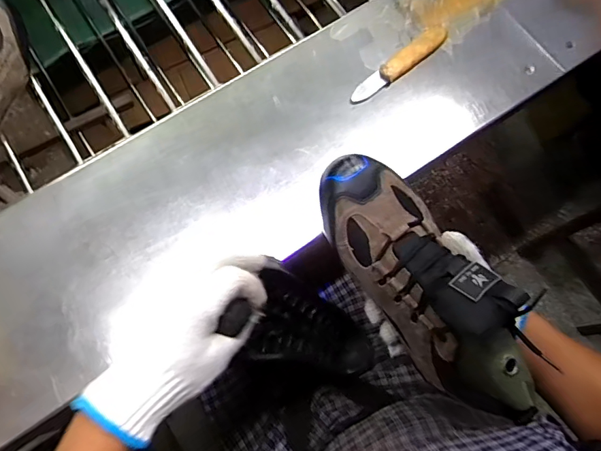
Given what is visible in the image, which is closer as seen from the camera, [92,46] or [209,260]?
[209,260]

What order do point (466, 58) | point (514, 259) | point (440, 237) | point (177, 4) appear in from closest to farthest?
point (440, 237) < point (466, 58) < point (177, 4) < point (514, 259)

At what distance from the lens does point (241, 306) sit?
0.394 meters

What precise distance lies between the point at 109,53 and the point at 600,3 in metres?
0.926

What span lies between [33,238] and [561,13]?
2.444ft

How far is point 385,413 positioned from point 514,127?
3.653 ft

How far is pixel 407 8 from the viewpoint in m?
0.631

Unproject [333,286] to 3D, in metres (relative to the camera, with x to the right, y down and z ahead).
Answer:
(0.038, 0.071, 0.537)

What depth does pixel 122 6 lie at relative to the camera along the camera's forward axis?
97.9 centimetres

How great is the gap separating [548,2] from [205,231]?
0.572 metres

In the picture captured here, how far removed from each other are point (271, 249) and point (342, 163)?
0.469 ft

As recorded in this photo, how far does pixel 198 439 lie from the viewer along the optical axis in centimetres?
60.7

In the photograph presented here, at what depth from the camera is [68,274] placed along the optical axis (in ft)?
1.684

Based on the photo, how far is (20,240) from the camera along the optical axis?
1.725 ft

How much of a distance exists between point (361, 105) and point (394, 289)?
27.3cm

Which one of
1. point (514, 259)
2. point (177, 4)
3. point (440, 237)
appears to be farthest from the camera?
point (514, 259)

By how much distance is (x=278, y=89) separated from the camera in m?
0.590

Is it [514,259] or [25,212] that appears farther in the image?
[514,259]

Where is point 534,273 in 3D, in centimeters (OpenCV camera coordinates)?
(65.9, 13.5, 129.7)

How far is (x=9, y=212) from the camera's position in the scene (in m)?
0.534

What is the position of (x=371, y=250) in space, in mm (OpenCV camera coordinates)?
(65, 22, 415)

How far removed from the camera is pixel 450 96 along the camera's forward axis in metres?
0.584

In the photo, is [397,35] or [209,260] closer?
[209,260]
